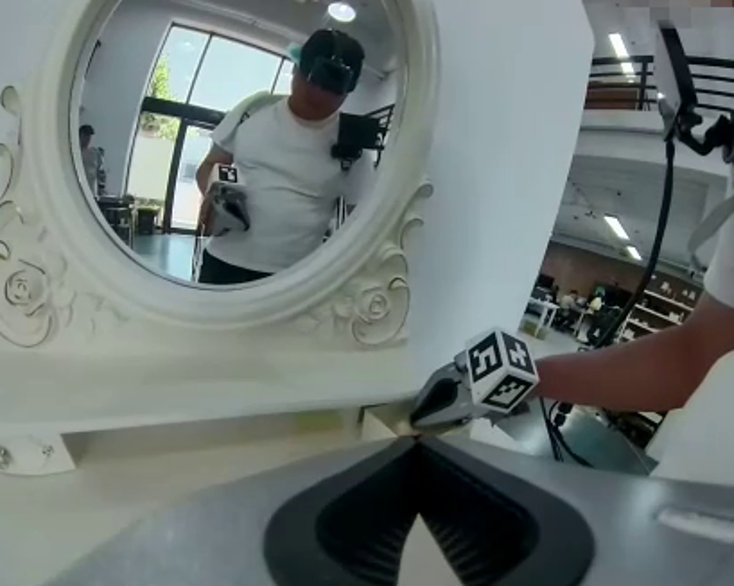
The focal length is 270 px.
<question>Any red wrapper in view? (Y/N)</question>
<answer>N.</answer>
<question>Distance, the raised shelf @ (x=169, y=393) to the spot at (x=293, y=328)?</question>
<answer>19 cm.</answer>
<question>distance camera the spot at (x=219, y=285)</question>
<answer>37 cm.</answer>
